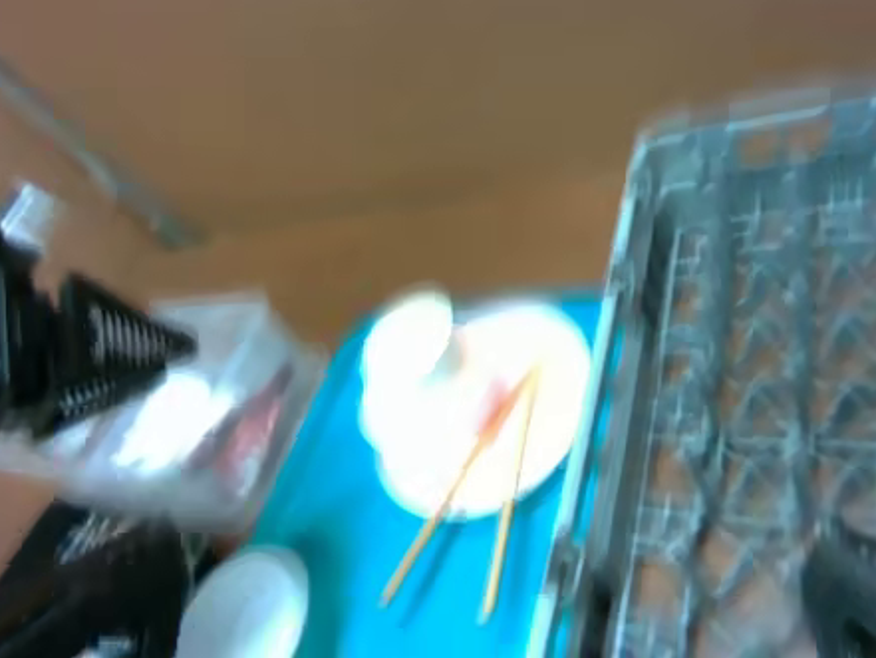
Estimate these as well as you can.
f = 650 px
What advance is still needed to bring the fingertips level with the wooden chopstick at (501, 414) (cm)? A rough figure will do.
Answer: 34 cm.
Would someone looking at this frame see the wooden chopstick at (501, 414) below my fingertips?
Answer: No.
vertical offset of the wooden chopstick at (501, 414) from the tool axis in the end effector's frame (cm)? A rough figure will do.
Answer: Down 20 cm.
